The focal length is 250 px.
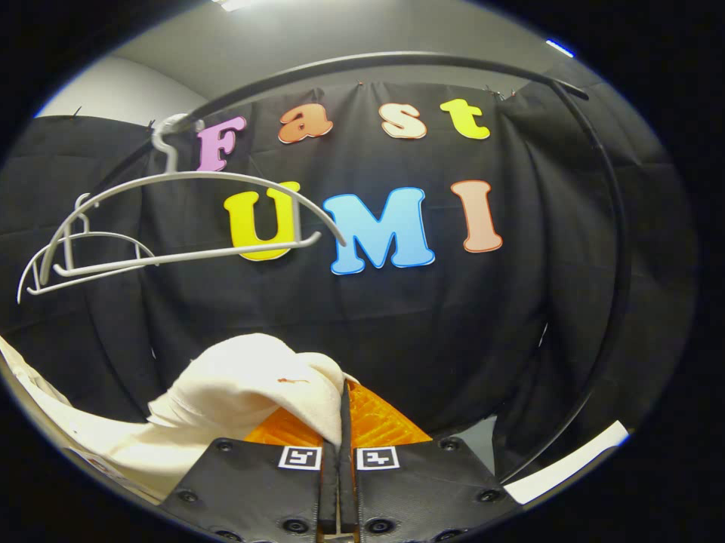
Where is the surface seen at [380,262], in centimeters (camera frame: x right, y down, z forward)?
(6.0, -3.3, 81.2)

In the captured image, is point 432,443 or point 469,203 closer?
point 432,443

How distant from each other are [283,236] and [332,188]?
262mm

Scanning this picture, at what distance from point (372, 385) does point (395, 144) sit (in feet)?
3.47

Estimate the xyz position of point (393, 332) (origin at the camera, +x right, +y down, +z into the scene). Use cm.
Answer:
(11.5, 24.7, 82.8)

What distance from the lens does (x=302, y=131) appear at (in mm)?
801

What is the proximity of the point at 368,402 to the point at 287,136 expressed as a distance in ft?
3.38

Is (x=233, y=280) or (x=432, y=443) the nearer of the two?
(x=432, y=443)

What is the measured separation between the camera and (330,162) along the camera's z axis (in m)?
0.81

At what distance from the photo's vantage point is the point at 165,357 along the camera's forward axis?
0.81 m

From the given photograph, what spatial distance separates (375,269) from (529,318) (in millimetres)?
690

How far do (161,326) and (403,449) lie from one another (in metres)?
1.23

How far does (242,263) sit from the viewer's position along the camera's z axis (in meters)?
0.81

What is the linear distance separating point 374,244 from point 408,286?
0.662ft

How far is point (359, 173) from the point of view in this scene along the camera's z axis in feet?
2.65

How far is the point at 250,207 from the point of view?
0.81 metres

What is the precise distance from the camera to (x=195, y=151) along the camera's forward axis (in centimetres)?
76.9

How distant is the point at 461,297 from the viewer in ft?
2.67

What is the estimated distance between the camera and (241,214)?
2.659 feet

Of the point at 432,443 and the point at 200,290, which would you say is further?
the point at 200,290

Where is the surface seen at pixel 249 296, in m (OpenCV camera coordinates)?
(-0.417, 0.106, 0.819)
